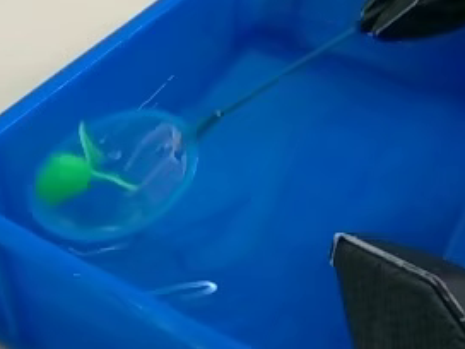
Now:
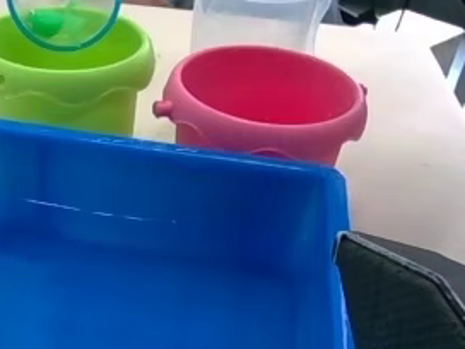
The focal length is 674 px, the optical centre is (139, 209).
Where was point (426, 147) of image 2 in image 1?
out of view
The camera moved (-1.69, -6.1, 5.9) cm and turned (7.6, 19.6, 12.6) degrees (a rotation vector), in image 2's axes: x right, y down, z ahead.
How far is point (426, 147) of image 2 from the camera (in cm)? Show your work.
In image 1: out of view, so can't triangulate
Depth by eye ≈ 51.7 cm
